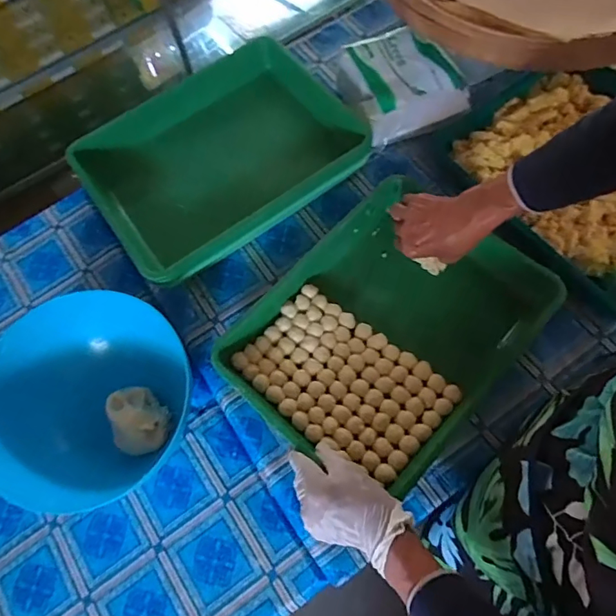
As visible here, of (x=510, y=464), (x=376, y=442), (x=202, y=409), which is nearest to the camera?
(x=510, y=464)

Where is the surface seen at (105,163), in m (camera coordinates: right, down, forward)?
(-0.294, -0.210, 0.678)

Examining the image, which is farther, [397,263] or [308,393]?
[397,263]

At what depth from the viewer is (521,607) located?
42.4 centimetres

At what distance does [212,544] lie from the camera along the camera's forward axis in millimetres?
545

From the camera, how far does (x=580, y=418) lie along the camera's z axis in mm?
375

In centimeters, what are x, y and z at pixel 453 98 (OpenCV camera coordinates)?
(20.8, -29.9, 66.9)

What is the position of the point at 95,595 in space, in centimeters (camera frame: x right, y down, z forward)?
(-24.2, 32.8, 53.4)

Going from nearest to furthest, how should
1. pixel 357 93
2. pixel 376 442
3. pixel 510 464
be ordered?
pixel 510 464, pixel 376 442, pixel 357 93

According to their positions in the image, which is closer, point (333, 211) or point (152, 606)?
point (152, 606)

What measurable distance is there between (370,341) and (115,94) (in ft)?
3.851

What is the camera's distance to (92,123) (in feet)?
4.358

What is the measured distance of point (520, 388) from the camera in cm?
54.9

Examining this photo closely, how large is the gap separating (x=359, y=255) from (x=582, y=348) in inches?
11.45

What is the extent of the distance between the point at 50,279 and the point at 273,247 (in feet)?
1.119

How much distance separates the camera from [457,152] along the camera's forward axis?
0.650 meters

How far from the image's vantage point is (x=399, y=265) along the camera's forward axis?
2.031 ft

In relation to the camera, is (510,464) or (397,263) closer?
(510,464)

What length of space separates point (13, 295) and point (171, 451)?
1.119 feet

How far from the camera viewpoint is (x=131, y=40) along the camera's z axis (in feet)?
4.113

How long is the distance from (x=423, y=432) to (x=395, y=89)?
0.474 m

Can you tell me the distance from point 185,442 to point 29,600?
239mm

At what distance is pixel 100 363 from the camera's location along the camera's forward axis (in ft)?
1.977
